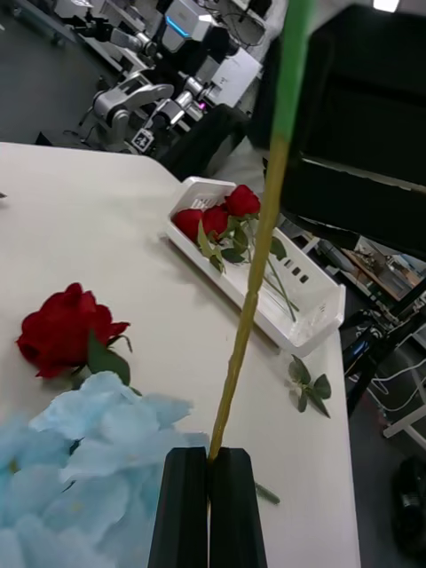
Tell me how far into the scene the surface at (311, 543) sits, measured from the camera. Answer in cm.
Roughly 35.7 cm.
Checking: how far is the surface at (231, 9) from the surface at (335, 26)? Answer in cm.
Estimated: 645.7 cm.
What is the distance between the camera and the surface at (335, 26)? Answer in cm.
The camera is 10.4 cm from the surface at (335, 26).
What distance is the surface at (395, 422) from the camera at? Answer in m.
I'd estimate 2.653 m.
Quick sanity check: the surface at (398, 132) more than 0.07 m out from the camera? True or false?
True.
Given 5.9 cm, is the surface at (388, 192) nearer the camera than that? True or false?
False.
